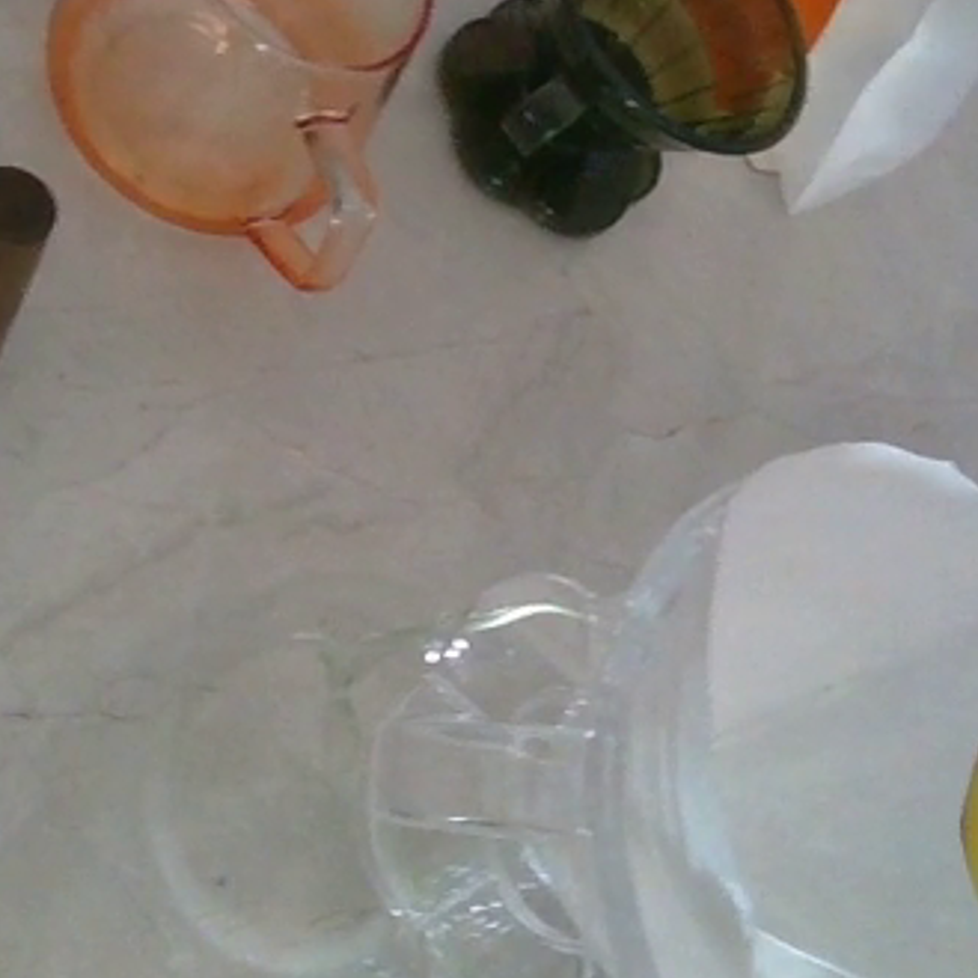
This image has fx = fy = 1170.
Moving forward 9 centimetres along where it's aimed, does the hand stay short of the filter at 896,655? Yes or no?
no
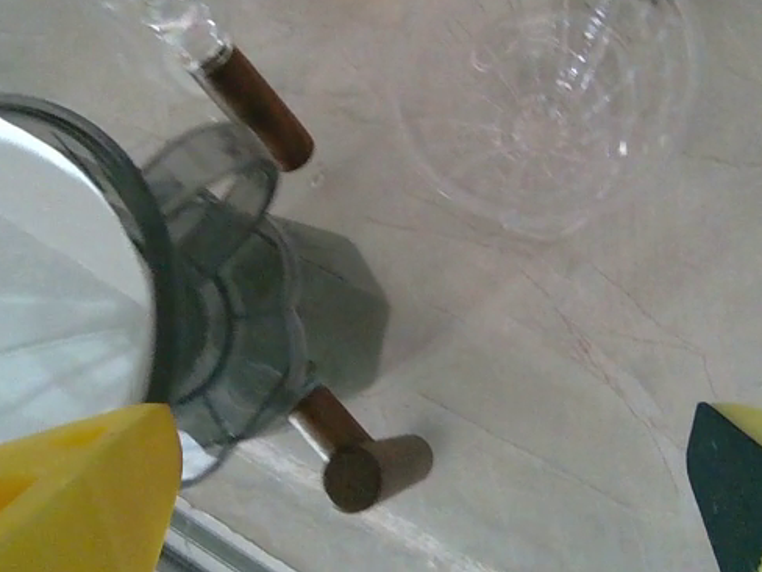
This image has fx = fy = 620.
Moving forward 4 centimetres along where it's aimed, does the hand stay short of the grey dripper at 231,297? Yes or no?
yes
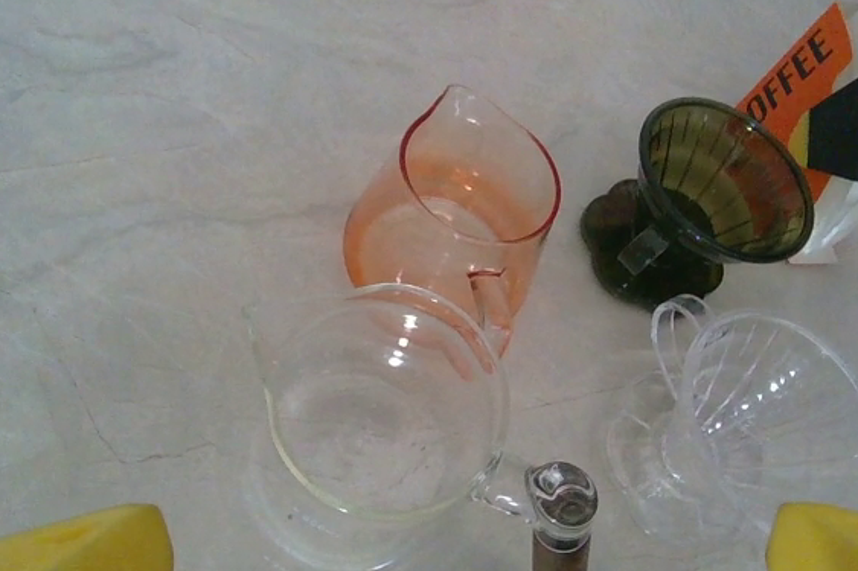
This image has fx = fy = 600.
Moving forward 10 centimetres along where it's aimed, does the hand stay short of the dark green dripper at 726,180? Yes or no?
yes
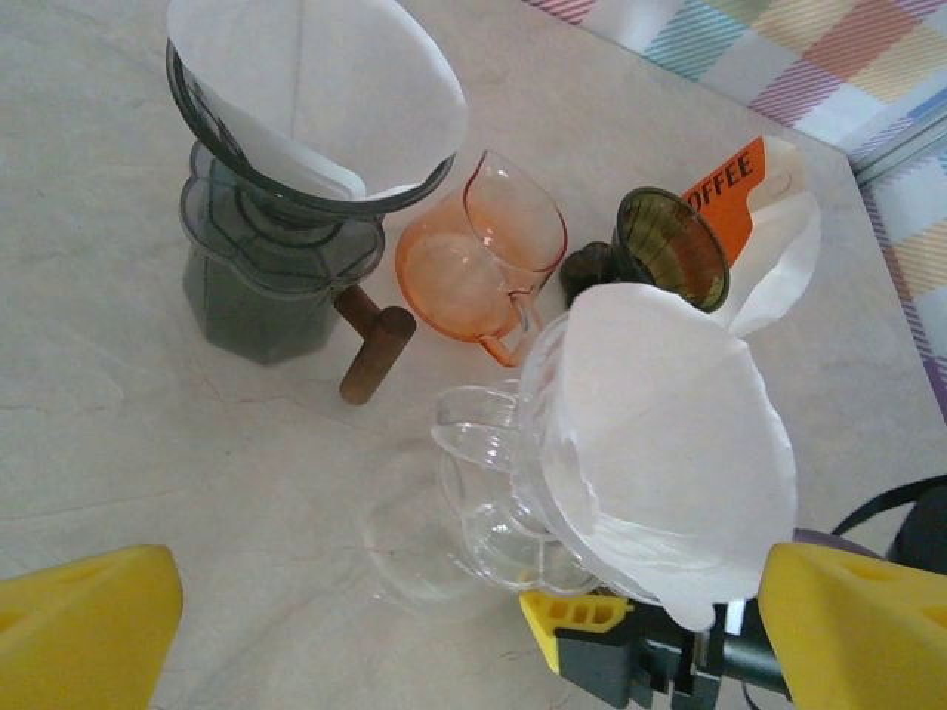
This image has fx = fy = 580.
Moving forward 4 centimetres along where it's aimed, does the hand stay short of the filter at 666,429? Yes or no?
yes
